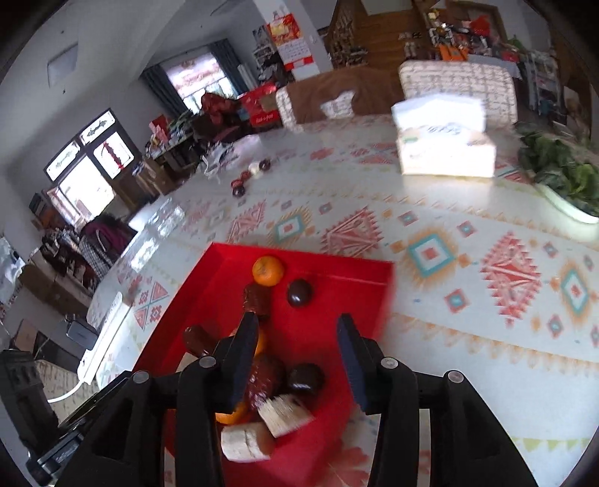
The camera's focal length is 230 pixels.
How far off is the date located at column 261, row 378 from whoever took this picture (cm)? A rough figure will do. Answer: approximately 16cm
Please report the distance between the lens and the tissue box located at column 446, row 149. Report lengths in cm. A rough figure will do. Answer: approximately 22cm
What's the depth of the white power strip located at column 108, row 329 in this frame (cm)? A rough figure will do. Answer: approximately 32cm
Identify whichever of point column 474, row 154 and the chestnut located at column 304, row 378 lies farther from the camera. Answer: point column 474, row 154
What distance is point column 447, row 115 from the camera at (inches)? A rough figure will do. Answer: approximately 8in
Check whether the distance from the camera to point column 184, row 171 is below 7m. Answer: yes
